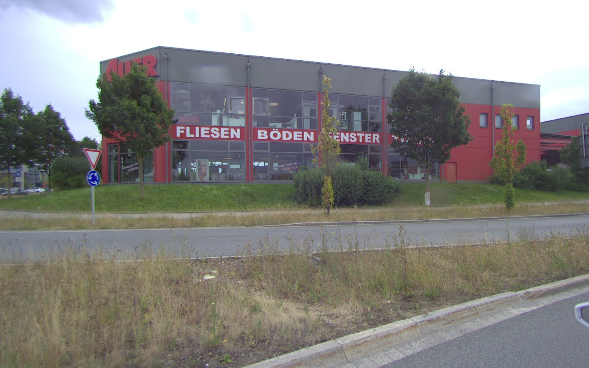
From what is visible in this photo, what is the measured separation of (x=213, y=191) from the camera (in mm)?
19675

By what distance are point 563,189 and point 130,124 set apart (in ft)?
123

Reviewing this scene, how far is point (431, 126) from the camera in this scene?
2302cm

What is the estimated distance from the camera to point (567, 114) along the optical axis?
5154 centimetres

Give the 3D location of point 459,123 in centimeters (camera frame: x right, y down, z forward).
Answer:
(1174, -433, 2180)

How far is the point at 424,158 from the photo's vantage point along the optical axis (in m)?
24.5

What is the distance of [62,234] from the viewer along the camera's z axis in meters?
8.66

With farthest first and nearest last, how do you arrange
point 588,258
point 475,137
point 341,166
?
point 475,137
point 341,166
point 588,258

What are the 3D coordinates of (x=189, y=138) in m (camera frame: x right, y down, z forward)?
(-8.93, -3.83, 25.03)

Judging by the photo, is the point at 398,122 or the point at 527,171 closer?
the point at 398,122

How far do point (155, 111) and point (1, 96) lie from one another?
14.8 m

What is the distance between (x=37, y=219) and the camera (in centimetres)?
1235

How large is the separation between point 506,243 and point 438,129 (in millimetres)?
15974

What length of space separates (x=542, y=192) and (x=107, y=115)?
3449 cm

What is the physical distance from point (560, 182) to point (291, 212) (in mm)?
31490

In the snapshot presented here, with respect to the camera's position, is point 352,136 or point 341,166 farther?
point 352,136

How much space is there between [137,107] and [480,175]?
110 feet

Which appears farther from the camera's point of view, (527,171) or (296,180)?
(527,171)

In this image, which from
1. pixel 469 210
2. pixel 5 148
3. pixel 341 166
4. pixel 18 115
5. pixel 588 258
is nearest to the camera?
pixel 588 258

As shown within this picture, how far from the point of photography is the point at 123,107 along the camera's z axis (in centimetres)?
1682

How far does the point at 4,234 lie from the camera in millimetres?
8731

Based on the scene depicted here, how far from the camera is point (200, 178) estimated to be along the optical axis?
82.9 ft

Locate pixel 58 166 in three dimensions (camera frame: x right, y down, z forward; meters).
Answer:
(-20.01, -1.64, 25.36)
